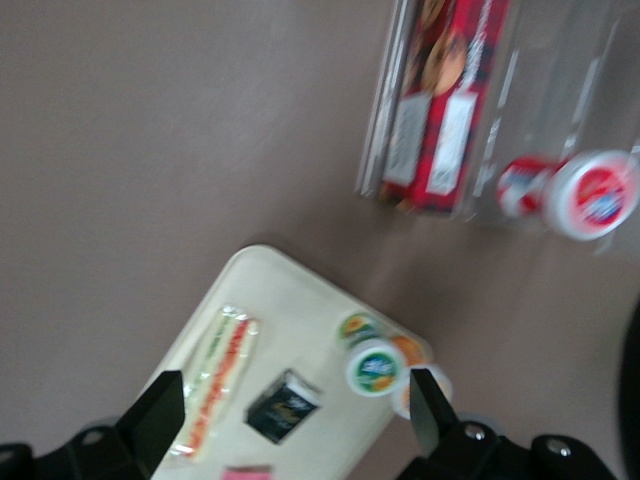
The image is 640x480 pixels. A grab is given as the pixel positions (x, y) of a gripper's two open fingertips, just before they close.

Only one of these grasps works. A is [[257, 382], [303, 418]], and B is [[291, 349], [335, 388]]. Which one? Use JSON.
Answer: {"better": "A", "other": "misses"}

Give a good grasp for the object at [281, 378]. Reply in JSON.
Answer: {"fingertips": [[247, 385], [291, 436]]}

